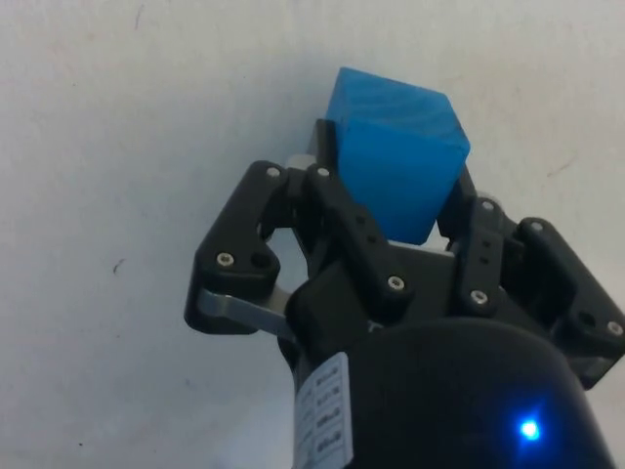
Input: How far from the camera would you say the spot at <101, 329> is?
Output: 44.9 cm
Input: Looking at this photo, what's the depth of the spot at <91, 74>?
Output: 33.4 cm
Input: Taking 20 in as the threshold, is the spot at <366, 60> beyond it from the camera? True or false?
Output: False
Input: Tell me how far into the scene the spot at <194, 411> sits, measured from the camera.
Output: 50.8 cm
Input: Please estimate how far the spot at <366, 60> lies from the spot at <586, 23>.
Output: 11.9 cm
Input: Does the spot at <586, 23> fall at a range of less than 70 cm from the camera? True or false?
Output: True
